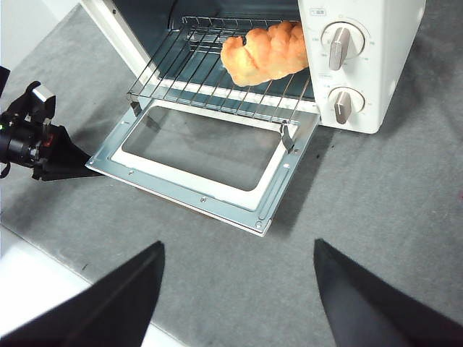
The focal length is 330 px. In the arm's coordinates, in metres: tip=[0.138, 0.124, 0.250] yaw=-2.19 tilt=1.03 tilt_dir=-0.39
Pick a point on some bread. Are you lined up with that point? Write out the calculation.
Bread: pixel (273, 53)
Spot straight below the gripper: (327, 343)
Error right in the image: about 0.002 m
Error up in the image: about 0.263 m
Image right, in the arm's axes = (cos(yaw), sin(yaw)) = (cos(-2.19), sin(-2.19)) = (-0.580, -0.814)
Image up, in the arm's axes = (-sin(yaw), cos(yaw)) = (0.814, -0.580)
Move = error right * image right + error up * image up = 0.002 * (-0.580, -0.814) + 0.263 * (0.814, -0.580) = (0.213, -0.154) m
New position = tip + move = (0.138, 0.124) + (0.213, -0.154) = (0.351, -0.030) m
Distance to move = sqrt(0.213^2 + (-0.154)^2) = 0.263 m
Lined up (within 0.02 m)? 0.263 >= 0.02, so no
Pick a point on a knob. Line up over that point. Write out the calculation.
Knob: pixel (343, 39)
Spot straight below the gripper: (327, 343)
Error right in the image: about 0.066 m
Error up in the image: about 0.193 m
Image right, in the arm's axes = (cos(yaw), sin(yaw)) = (cos(-2.19), sin(-2.19)) = (-0.580, -0.814)
Image up, in the arm's axes = (-sin(yaw), cos(yaw)) = (0.814, -0.580)
Move = error right * image right + error up * image up = 0.066 * (-0.580, -0.814) + 0.193 * (0.814, -0.580) = (0.119, -0.166) m
New position = tip + move = (0.138, 0.124) + (0.119, -0.166) = (0.257, -0.042) m
Distance to move = sqrt(0.119^2 + (-0.166)^2) = 0.204 m
Lined up to begin with (within 0.02 m)? 0.204 >= 0.02, so no
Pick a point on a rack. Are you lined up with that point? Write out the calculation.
Rack: pixel (185, 72)
Spot straight below the gripper: (327, 343)
Error right in the image: about -0.150 m
Error up in the image: about 0.376 m
Image right, in the arm's axes = (cos(yaw), sin(yaw)) = (cos(-2.19), sin(-2.19)) = (-0.580, -0.814)
Image up, in the arm's axes = (-sin(yaw), cos(yaw)) = (0.814, -0.580)
Move = error right * image right + error up * image up = -0.150 * (-0.580, -0.814) + 0.376 * (0.814, -0.580) = (0.393, -0.096) m
New position = tip + move = (0.138, 0.124) + (0.393, -0.096) = (0.531, 0.028) m
Distance to move = sqrt(0.393^2 + (-0.096)^2) = 0.405 m
Lined up (within 0.02 m)? 0.405 >= 0.02, so no
